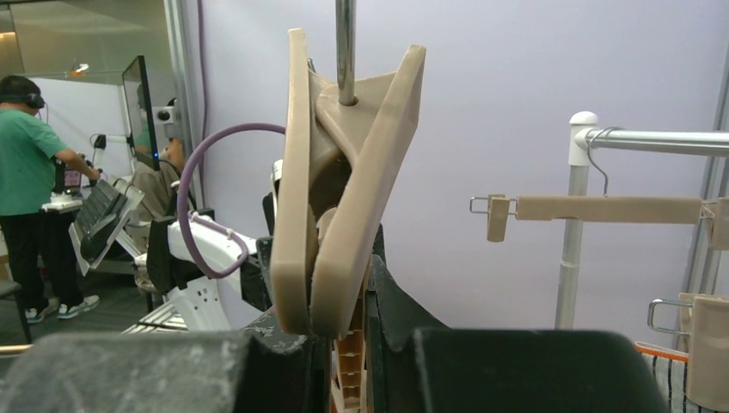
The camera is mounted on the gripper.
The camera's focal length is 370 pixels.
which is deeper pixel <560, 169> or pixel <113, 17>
Pixel <113, 17>

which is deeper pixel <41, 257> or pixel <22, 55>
Pixel <22, 55>

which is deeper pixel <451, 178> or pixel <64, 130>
Pixel <64, 130>

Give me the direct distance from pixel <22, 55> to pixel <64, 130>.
~0.94 metres

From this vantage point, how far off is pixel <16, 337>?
~2.29 metres

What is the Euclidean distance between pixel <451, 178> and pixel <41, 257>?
~2.97 metres

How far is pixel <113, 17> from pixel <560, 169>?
~3.71 metres

